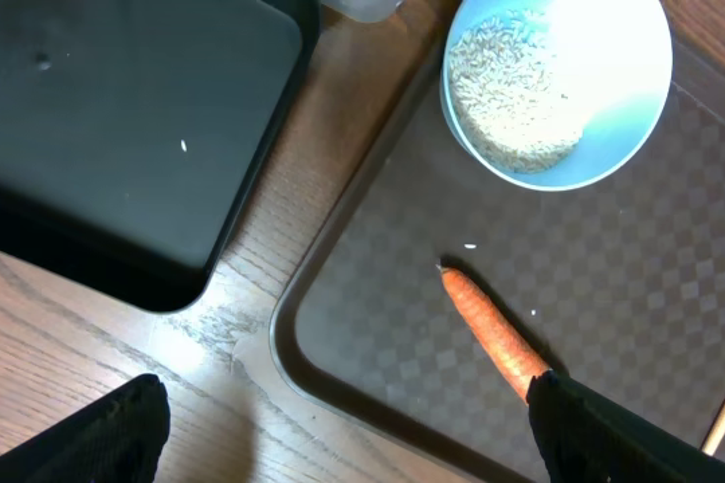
Q1. To end up at the matte black tray located at (102,106), should the carrot located at (517,360) be nudged left or right?
A1. left

Q2. The spot occupied by the pale-blue bowl located at (612,32) is where the matte black tray located at (102,106) needs to end up; what move in the camera's left/right, up/down and forward/back directions gets it there? In cm, please. Round it.
A2. 29 centimetres to the right / 4 centimetres up / 1 centimetre back

Q3. Which side of the gripper jaws is the rice located at (520,120) on in the image, right or left?
A3. right

